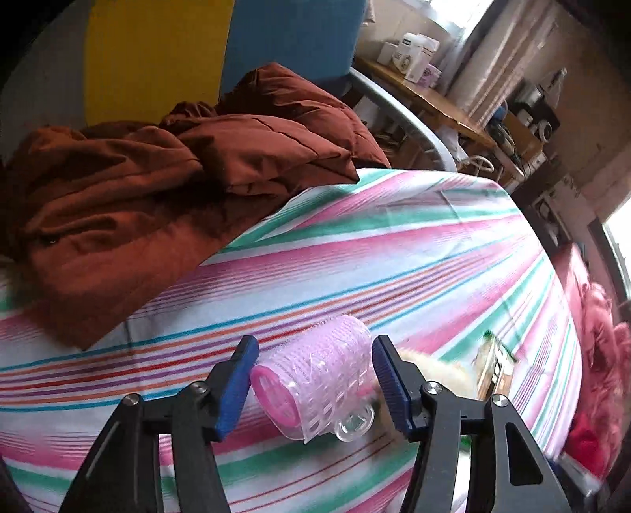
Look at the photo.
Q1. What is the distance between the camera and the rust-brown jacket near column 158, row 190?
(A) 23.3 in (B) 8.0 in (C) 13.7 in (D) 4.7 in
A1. (D) 4.7 in

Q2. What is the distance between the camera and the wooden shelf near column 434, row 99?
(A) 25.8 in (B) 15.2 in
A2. (A) 25.8 in

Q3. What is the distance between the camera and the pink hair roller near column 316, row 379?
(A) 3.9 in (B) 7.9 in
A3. (A) 3.9 in

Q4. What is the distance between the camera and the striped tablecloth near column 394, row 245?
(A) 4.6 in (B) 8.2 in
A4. (B) 8.2 in

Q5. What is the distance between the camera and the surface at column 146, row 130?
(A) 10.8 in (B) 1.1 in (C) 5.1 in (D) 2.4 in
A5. (C) 5.1 in

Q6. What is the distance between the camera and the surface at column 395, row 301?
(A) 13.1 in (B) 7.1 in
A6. (B) 7.1 in

